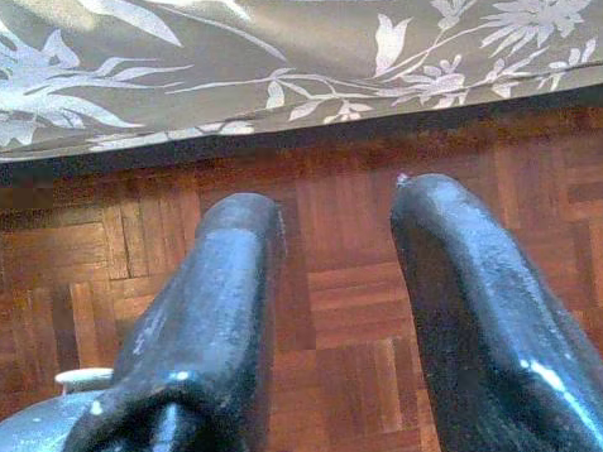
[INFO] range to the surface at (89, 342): 69.7 cm
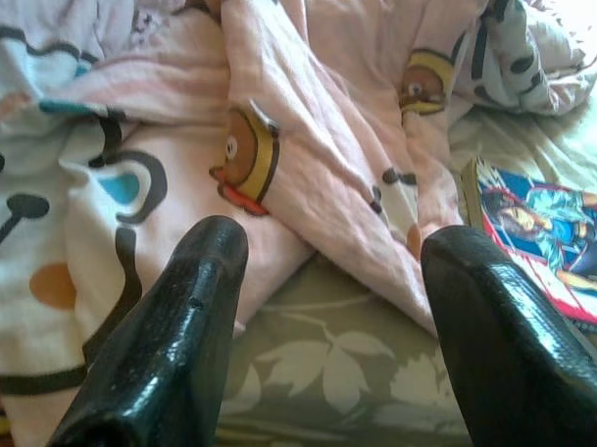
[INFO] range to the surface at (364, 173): 28.2 cm
